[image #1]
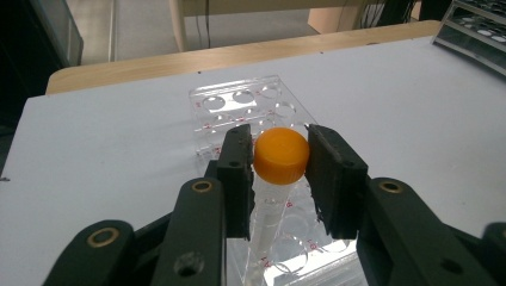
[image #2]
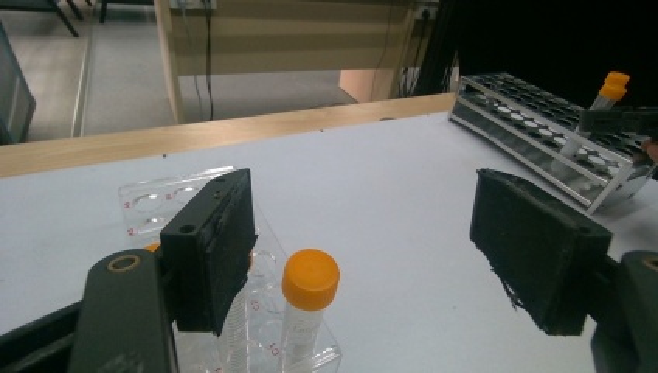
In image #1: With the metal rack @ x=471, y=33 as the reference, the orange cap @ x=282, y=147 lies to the left in the picture.
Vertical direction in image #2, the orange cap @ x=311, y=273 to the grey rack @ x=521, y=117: up.
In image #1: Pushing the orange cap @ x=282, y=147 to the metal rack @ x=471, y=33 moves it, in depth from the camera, farther
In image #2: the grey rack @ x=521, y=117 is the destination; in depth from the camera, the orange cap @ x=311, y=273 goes farther
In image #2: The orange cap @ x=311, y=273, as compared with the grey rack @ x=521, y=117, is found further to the left in the image.
